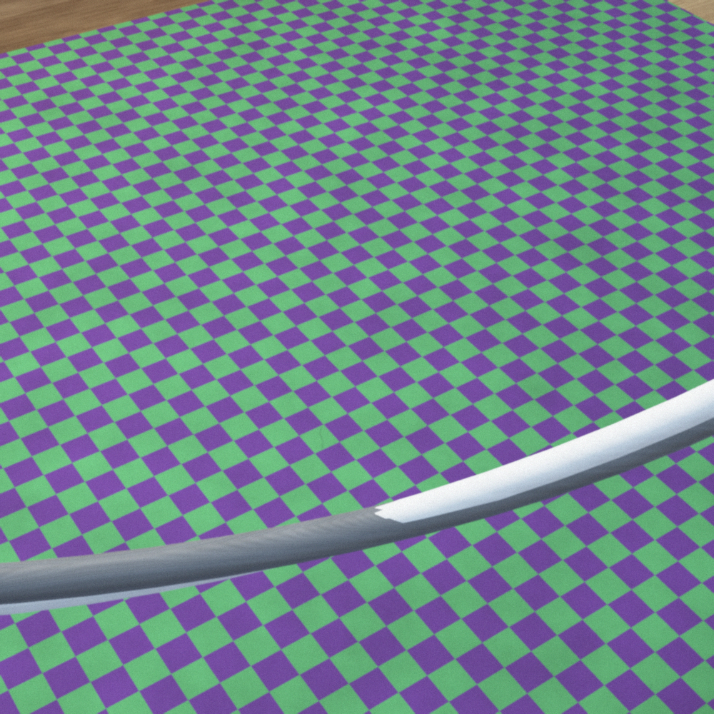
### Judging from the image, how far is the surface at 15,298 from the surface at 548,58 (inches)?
22.0 in.

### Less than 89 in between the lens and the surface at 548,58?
Yes.

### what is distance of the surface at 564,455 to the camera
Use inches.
14.1 in.

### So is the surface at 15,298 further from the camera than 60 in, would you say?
No.

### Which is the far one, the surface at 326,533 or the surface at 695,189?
The surface at 695,189.

